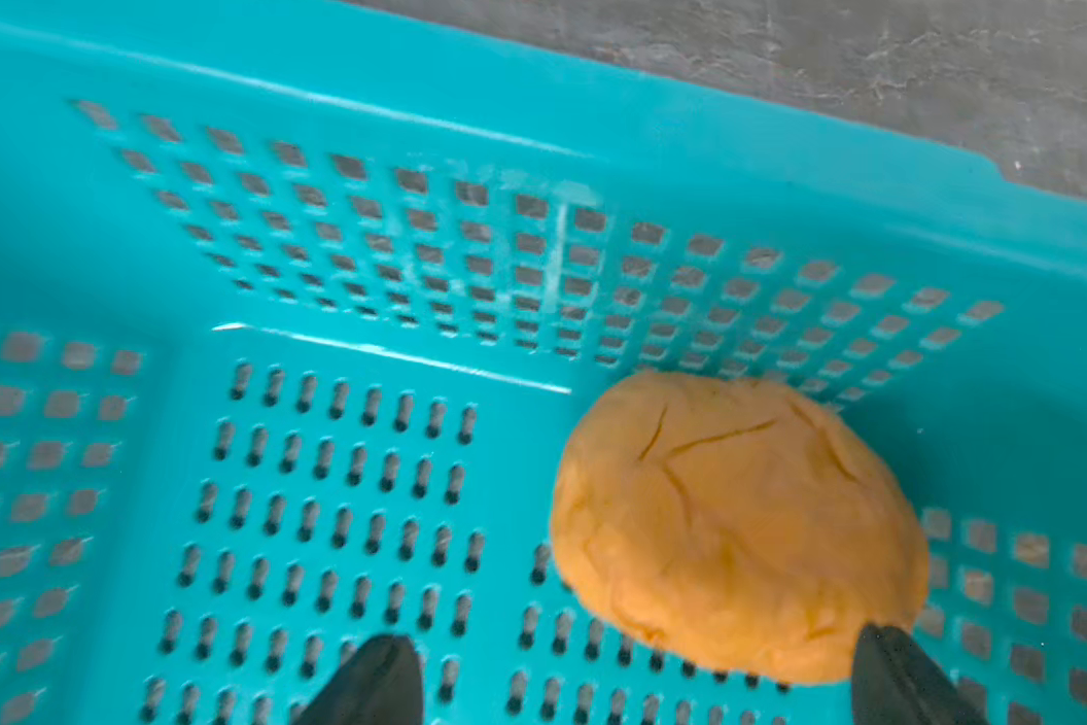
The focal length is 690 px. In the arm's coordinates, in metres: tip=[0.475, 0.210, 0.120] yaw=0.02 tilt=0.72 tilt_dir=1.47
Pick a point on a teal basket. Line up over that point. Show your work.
Teal basket: pixel (169, 282)
Where the gripper would land: (611, 588)
Gap right in the image ≈ -0.110 m
Gap up in the image ≈ 0.064 m
Image right, in the arm's axes = (cos(yaw), sin(yaw)) = (cos(0.02), sin(0.02)) = (1.000, 0.020)
Image up, in the arm's axes = (-sin(yaw), cos(yaw)) = (-0.020, 1.000)
Move = gap right × image right + gap up × image up = -0.110 × (1.000, 0.020) + 0.064 × (-0.020, 1.000) = (-0.111, 0.062) m
New position = tip + move = (0.475, 0.210) + (-0.111, 0.062) = (0.364, 0.272) m
Length of the move = √((-0.111)² + 0.062²) = 0.127 m
Lined up to begin with (within 0.02 m)? 0.127 ≥ 0.02, so no
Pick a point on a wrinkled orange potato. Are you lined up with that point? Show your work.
Wrinkled orange potato: pixel (739, 540)
Where the gripper would land: (611, 588)
Gap right in the image ≈ 0.027 m
Gap up in the image ≈ 0.010 m
Image right, in the arm's axes = (cos(yaw), sin(yaw)) = (cos(0.02), sin(0.02)) = (1.000, 0.020)
Image up, in the arm's axes = (-sin(yaw), cos(yaw)) = (-0.020, 1.000)
Move = gap right × image right + gap up × image up = 0.027 × (1.000, 0.020) + 0.010 × (-0.020, 1.000) = (0.027, 0.011) m
New position = tip + move = (0.475, 0.210) + (0.027, 0.011) = (0.502, 0.221) m
Length of the move = √(0.027² + 0.011²) = 0.029 m
Lined up (within 0.02 m)? 0.029 ≥ 0.02, so no
